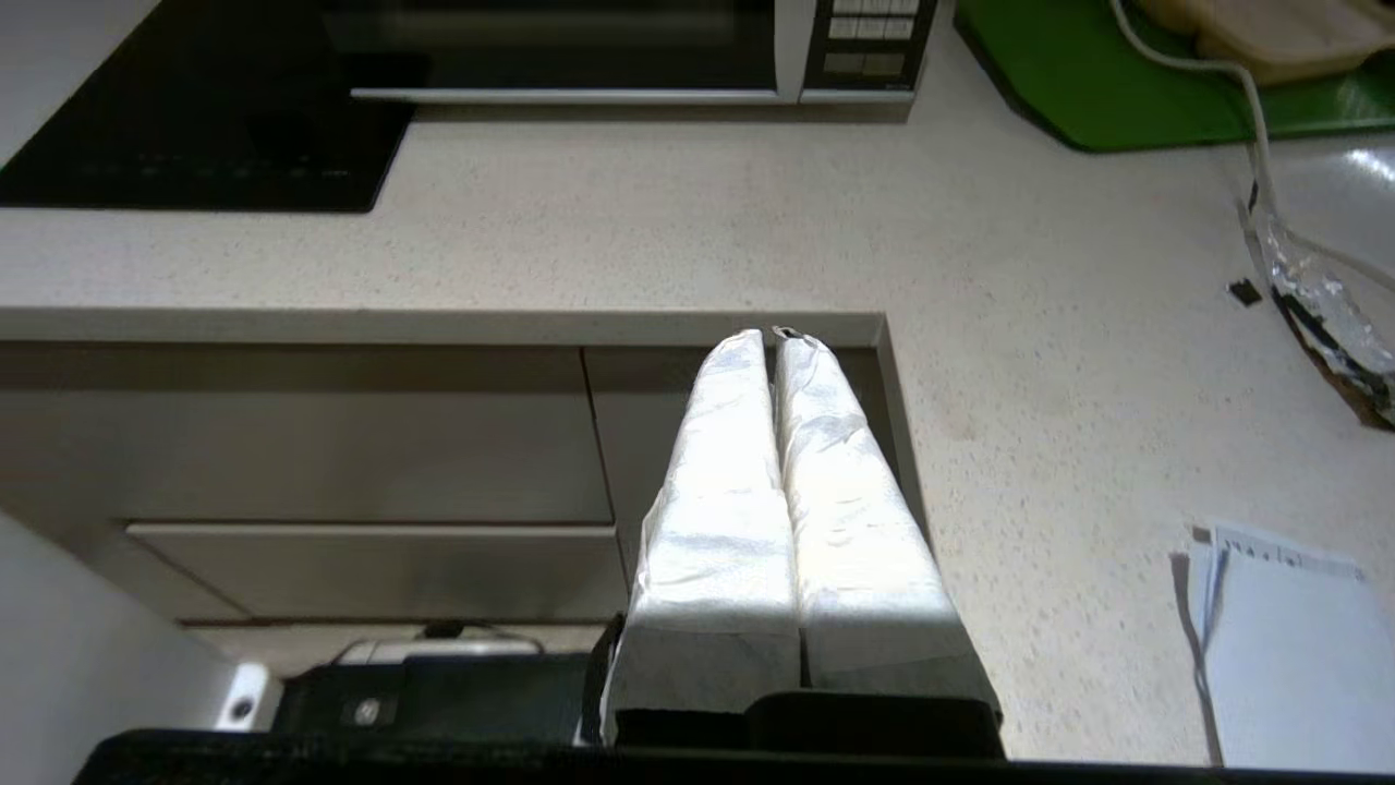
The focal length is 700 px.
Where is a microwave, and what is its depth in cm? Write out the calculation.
Position in the image: (611, 49)
Edges: (337, 52), (923, 52)
Size in pixels = 923 − 337 = 586 px
True size ≈ 47.0 cm
Depth = focal length × true size ÷ size in pixels = 700 × 47.0 ÷ 586 = 56.1 cm
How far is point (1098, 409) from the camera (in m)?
0.45
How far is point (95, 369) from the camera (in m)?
0.57
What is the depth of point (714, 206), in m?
0.56
